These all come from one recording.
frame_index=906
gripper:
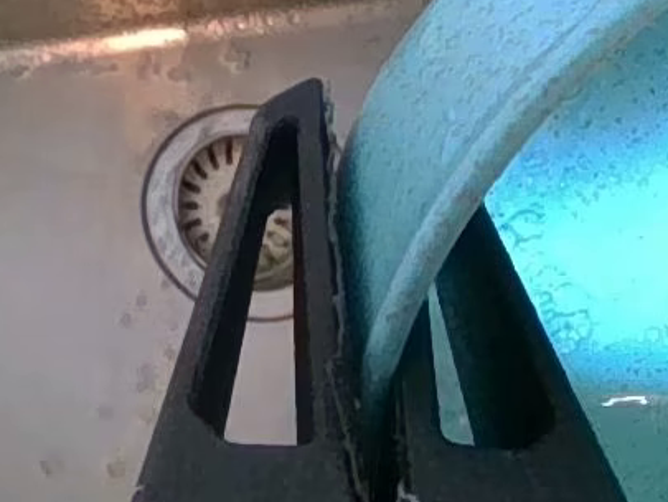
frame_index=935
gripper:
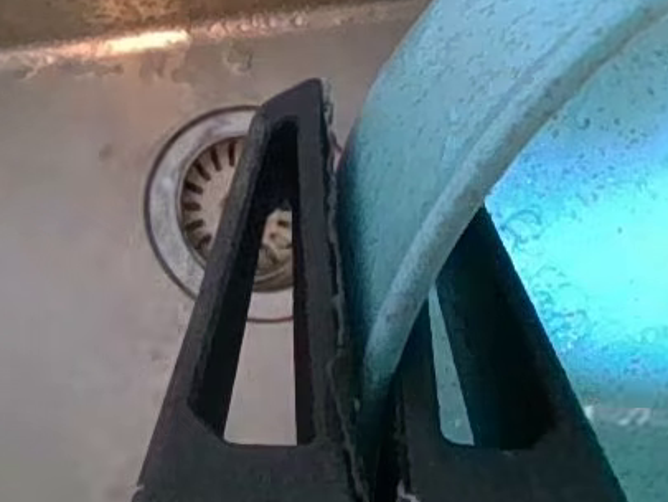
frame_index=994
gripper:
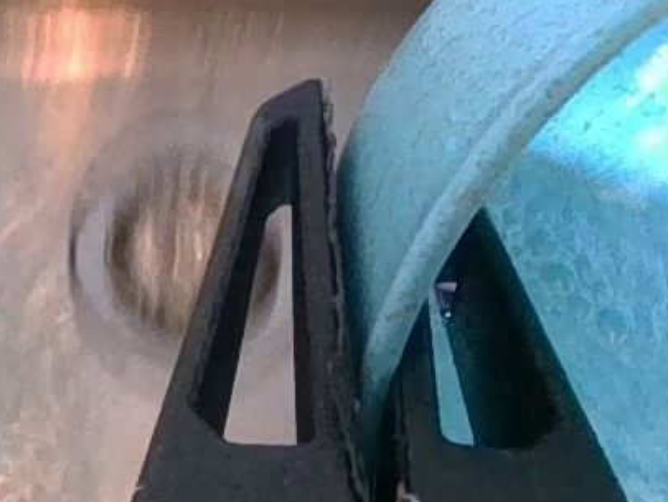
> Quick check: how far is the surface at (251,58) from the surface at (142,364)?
Somewhere around 15 centimetres.
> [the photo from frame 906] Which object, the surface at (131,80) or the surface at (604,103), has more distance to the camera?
It's the surface at (131,80).
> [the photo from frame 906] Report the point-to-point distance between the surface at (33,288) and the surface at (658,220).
Looks like 39 centimetres.
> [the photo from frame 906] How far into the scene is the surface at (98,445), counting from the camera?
49 centimetres.
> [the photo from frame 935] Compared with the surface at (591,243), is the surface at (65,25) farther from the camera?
yep
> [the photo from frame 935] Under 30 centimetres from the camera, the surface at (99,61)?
nope
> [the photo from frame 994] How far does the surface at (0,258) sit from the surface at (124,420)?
Looks like 9 centimetres.
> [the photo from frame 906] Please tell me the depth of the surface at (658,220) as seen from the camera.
Estimated at 17 centimetres.
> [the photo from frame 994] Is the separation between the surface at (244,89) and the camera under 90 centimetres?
yep
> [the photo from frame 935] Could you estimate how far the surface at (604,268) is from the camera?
I'd estimate 17 centimetres.
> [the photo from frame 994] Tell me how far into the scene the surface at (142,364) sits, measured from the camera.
Somewhere near 48 centimetres.
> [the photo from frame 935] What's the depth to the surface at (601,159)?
That's 16 centimetres.
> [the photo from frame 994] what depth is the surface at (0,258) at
Its depth is about 45 centimetres.
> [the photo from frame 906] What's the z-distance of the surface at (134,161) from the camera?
Somewhere near 54 centimetres.
